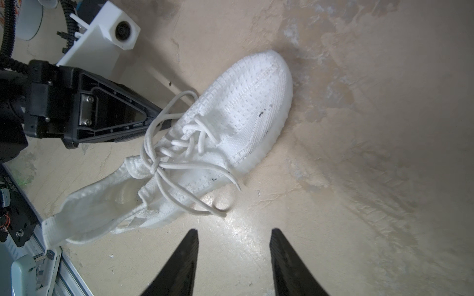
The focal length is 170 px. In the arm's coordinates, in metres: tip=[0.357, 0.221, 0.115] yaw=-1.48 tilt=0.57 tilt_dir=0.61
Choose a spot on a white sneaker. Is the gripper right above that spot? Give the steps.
White sneaker: at (221, 138)
Going straight down, the gripper lands at: (259, 195)
Offset right in the picture ≈ -0.032 m
Offset up in the picture ≈ 0.059 m
Picture right, in the arm's axes = (cos(yaw), sin(yaw)) = (cos(-1.48), sin(-1.48)) = (0.091, -0.996)
Picture up, in the arm's axes = (-sin(yaw), cos(yaw)) = (0.996, 0.091)
Move = offset right × picture right + offset up × picture up = -0.032 × (0.091, -0.996) + 0.059 × (0.996, 0.091) = (0.056, 0.037) m
Goal = tip + move = (0.357, 0.221) + (0.056, 0.037) = (0.413, 0.258) m
Length of the move = √(0.056² + 0.037²) = 0.067 m
Lined up (within 0.02 m)? 0.067 ≥ 0.02, so no
